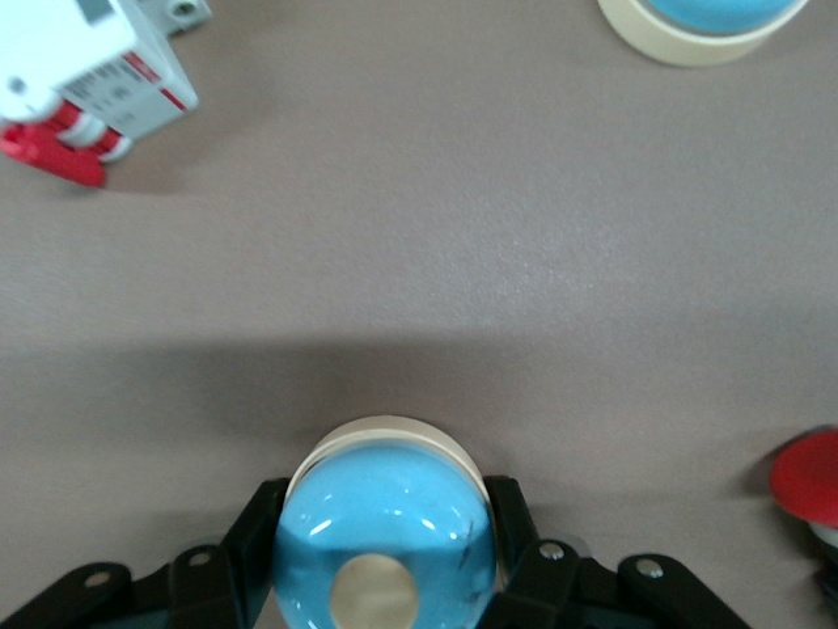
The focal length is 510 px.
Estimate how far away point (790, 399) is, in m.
0.154
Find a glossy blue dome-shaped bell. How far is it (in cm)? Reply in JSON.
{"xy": [385, 544], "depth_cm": 11.7}
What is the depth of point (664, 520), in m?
0.153
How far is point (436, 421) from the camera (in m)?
0.153
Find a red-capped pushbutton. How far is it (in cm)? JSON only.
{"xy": [804, 472], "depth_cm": 13.8}
